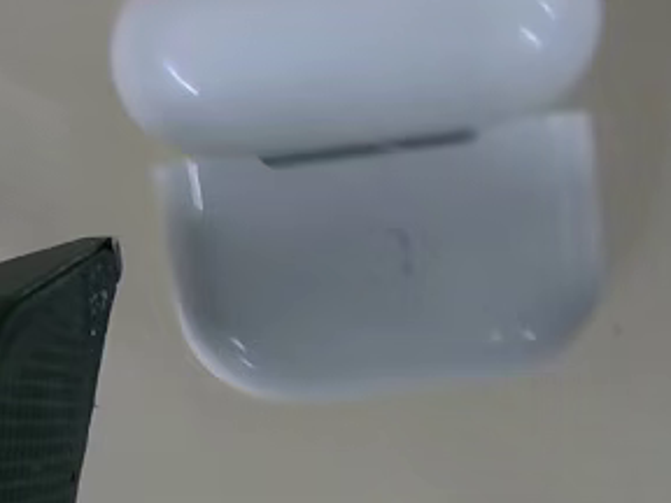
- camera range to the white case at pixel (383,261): 10 centimetres
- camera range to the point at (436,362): 10 centimetres
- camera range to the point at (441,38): 9 centimetres
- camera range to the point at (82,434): 9 centimetres
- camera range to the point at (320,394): 11 centimetres
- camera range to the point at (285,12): 9 centimetres
